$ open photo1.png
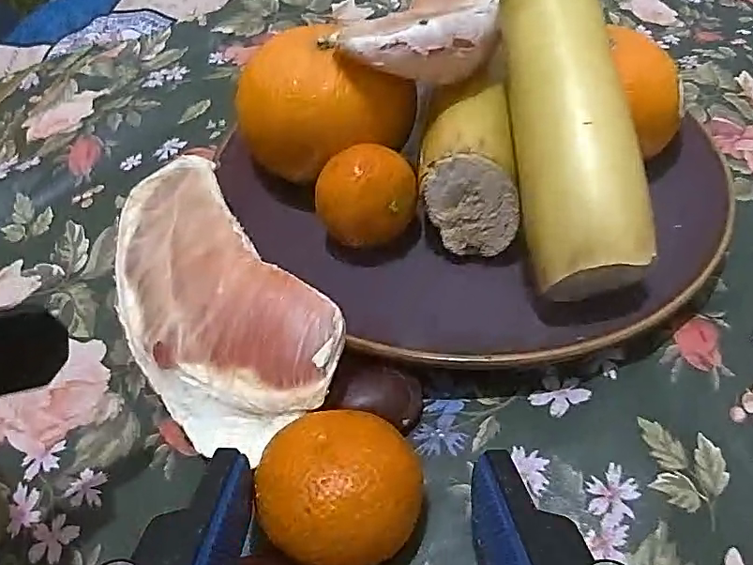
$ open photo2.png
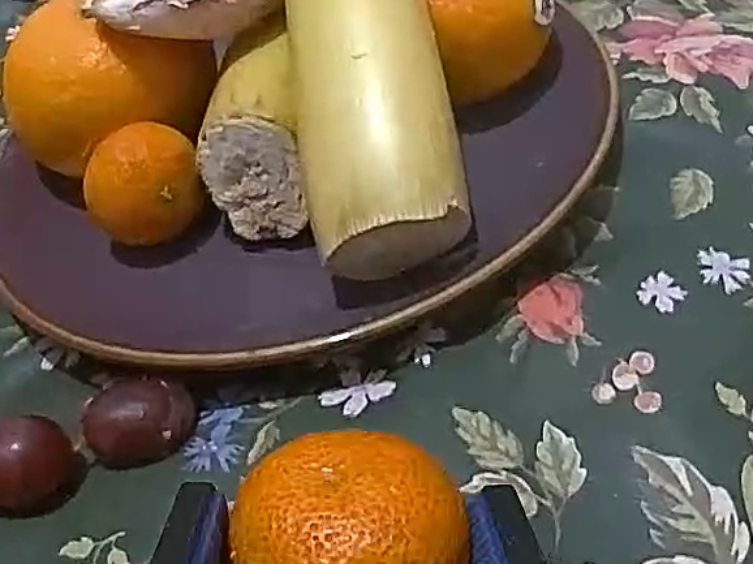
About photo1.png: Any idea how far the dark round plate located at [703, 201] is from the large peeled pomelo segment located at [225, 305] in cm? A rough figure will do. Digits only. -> 16
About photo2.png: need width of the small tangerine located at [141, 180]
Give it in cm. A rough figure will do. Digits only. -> 3
